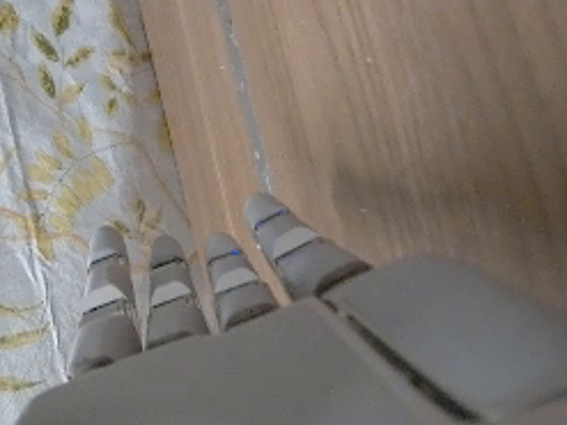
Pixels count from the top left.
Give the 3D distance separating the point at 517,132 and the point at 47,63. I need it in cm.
I'd say 47.3 centimetres.
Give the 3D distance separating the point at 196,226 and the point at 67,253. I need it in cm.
I'd say 13.0 centimetres.
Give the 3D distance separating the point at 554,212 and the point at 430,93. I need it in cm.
I'd say 4.4 centimetres.
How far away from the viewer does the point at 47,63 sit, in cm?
That's 49.2 centimetres.
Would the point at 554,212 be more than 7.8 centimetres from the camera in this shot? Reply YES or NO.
YES
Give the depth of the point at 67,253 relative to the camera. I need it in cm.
About 46.2 centimetres from the camera.
